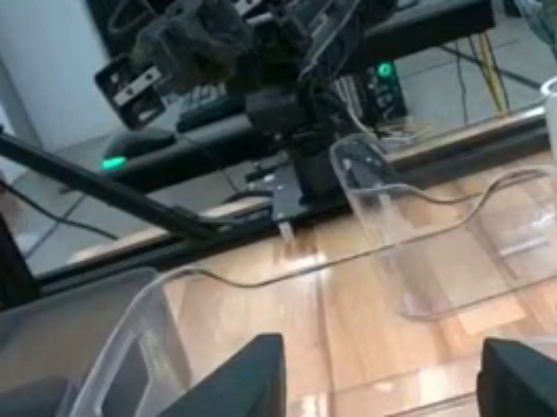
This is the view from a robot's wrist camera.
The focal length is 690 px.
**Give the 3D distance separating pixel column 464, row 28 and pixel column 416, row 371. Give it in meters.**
0.725 meters

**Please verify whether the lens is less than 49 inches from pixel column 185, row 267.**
yep

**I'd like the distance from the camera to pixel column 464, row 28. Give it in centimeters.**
101.6 centimeters

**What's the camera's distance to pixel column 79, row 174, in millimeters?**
727 millimeters

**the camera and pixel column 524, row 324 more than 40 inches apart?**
nope

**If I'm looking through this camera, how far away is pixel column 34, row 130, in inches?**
171.0 inches

